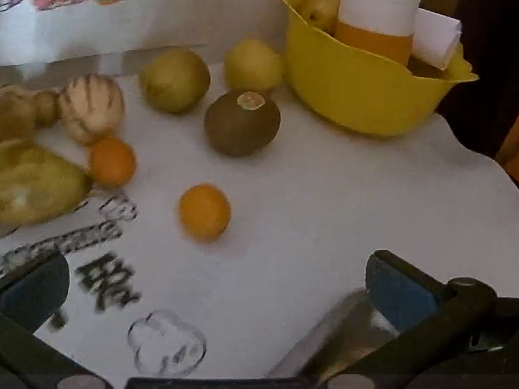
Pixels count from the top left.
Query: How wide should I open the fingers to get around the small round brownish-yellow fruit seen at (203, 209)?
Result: 0.035 m
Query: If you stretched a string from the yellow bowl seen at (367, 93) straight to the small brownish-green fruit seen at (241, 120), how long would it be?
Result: 0.125 m
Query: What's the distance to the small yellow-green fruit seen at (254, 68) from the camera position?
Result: 0.430 m
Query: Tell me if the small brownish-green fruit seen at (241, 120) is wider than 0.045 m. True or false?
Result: true
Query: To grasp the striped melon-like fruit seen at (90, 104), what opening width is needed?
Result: 0.049 m
